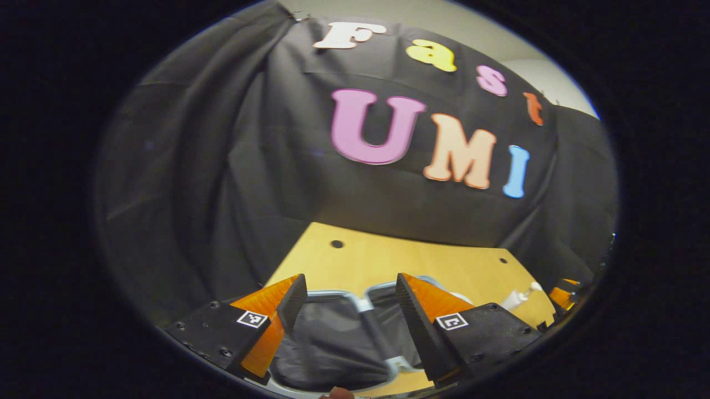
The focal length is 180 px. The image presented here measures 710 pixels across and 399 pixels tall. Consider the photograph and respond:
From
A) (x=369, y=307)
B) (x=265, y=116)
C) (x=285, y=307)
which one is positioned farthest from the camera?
(x=265, y=116)

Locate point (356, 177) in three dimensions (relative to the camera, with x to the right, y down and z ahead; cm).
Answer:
(0.6, -11.3, 65.7)

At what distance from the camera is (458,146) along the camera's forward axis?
1.873 feet

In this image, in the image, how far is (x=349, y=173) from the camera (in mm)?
653

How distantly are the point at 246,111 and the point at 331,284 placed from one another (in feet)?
2.567

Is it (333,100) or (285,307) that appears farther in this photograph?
(333,100)

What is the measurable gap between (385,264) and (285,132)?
0.669 meters

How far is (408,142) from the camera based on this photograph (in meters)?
0.577

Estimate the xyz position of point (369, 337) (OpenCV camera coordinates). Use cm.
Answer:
(2.9, 29.8, 25.0)

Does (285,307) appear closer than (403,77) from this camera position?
Yes

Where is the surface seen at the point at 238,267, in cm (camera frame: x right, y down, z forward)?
(-60.9, 38.3, 72.5)

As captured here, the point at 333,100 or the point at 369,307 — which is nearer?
the point at 369,307

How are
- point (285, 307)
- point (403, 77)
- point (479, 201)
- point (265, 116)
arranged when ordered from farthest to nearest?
point (479, 201) > point (265, 116) > point (403, 77) > point (285, 307)

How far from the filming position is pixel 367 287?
45.6 centimetres

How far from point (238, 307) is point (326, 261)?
499 millimetres

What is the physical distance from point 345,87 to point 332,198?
49.5 cm

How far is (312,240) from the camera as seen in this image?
0.643 metres

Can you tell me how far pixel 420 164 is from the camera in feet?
2.003

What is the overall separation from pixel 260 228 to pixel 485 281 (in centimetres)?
103.4

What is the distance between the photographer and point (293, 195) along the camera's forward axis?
2.341 ft

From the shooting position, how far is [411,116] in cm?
54.2

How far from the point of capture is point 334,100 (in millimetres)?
541

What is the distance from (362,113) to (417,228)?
1.865 ft
